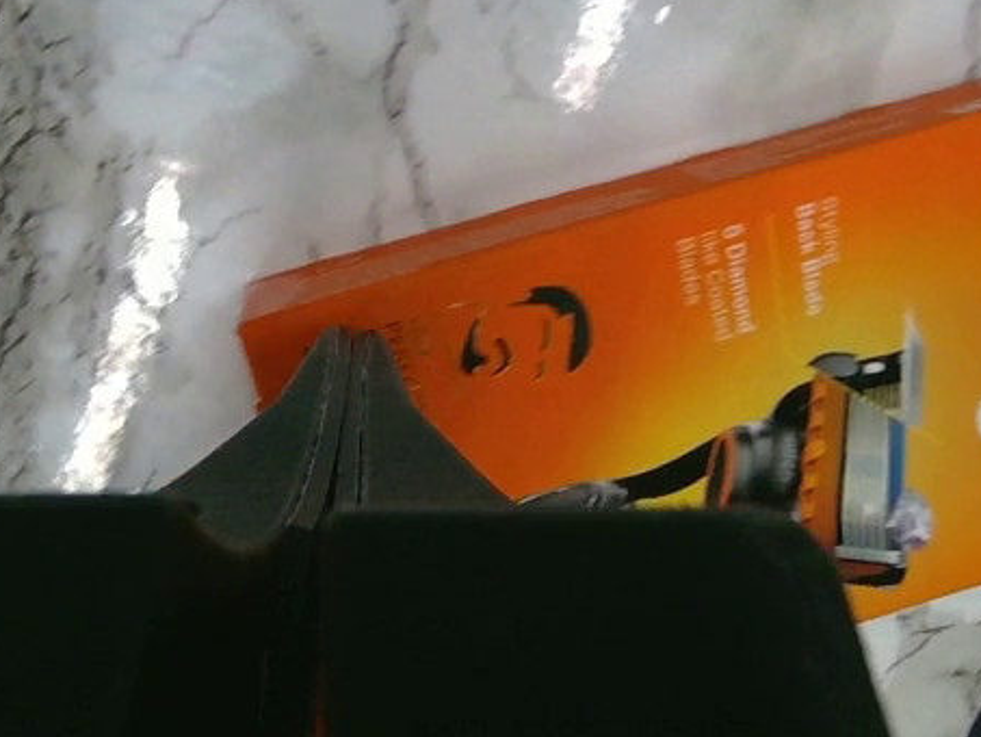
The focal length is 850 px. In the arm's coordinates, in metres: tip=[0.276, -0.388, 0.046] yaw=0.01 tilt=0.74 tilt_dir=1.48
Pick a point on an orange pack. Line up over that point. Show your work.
Orange pack: pixel (711, 343)
Spot straight below the gripper: (348, 316)
Error right in the picture ≈ 0.068 m
Error up in the picture ≈ -0.003 m
Picture right, in the arm's axes = (cos(yaw), sin(yaw)) = (cos(0.01), sin(0.01)) = (1.000, 0.010)
Picture up, in the arm's axes = (-sin(yaw), cos(yaw)) = (-0.010, 1.000)
Move = error right × picture right + error up × picture up = 0.068 × (1.000, 0.010) + (-0.003) × (-0.010, 1.000) = (0.068, -0.002) m
Goal = tip + move = (0.276, -0.388) + (0.068, -0.002) = (0.344, -0.390) m
Length of the move = √(0.068² + (-0.002)²) = 0.068 m
Lined up before the move (within 0.02 m)? 0.068 ≥ 0.02, so no
